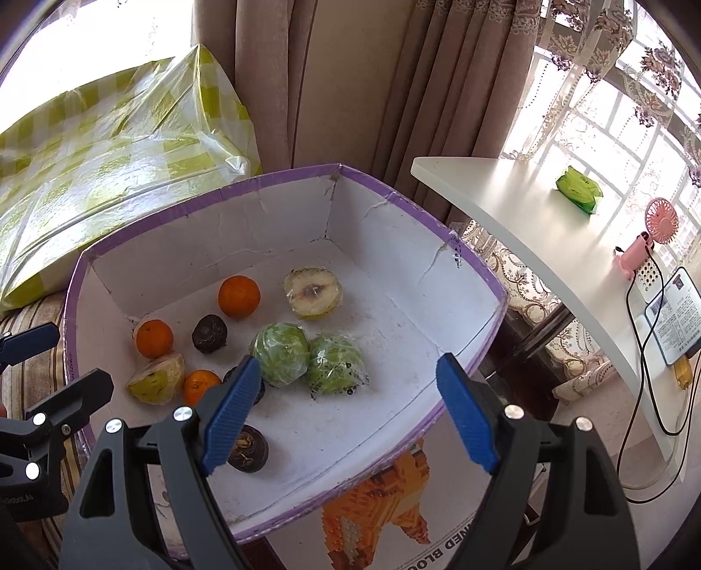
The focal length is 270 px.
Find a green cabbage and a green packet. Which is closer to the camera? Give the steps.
Green cabbage: pixel (281, 345), depth ≈ 21.1 cm
Green packet: pixel (570, 185), depth ≈ 48.8 cm
Comparison: 21.1 < 48.8
Answer: green cabbage
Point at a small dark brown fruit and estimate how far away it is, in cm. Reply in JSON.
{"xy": [210, 331], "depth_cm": 22.7}
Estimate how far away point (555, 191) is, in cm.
49.4
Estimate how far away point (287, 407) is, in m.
0.223
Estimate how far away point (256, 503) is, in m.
0.160
